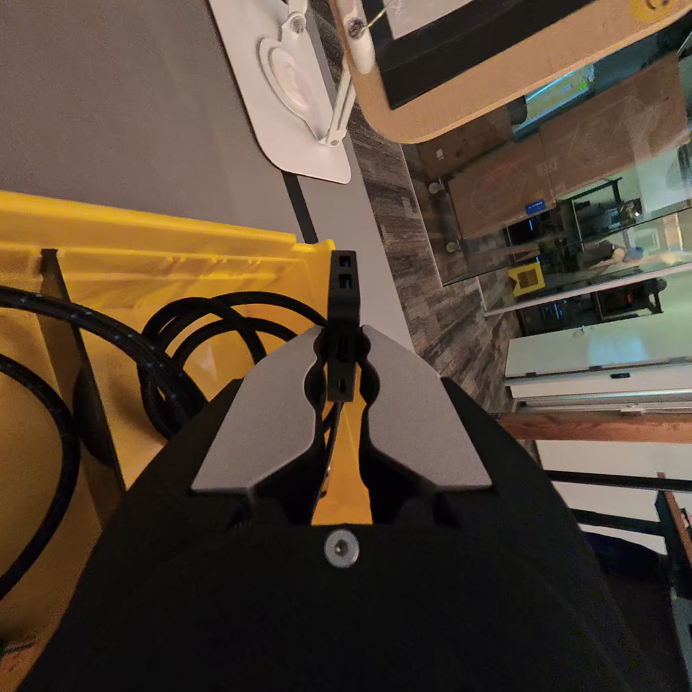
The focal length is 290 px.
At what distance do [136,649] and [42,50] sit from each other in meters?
0.312

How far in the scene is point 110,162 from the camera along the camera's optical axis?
19.9 cm

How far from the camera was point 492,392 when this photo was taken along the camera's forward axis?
10.817 ft

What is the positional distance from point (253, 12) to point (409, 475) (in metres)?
0.492

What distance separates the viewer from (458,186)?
2608 mm

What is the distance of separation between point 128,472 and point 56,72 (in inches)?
10.11

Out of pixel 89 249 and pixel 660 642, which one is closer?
pixel 89 249

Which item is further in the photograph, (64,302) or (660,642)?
(660,642)

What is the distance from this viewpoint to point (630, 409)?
2091 millimetres

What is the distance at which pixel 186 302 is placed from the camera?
0.146 meters

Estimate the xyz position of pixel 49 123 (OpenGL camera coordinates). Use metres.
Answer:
(-0.182, 0.136, -0.178)

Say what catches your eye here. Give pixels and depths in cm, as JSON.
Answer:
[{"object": "switch", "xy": [342, 337], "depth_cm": 12.1}]

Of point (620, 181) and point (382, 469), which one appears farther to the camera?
point (620, 181)

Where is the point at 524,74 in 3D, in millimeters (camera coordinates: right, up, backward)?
(124, 188, -200)

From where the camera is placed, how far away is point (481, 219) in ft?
8.514

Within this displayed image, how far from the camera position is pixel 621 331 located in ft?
11.679

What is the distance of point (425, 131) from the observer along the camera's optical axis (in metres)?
0.225

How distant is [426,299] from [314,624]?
2.422 meters
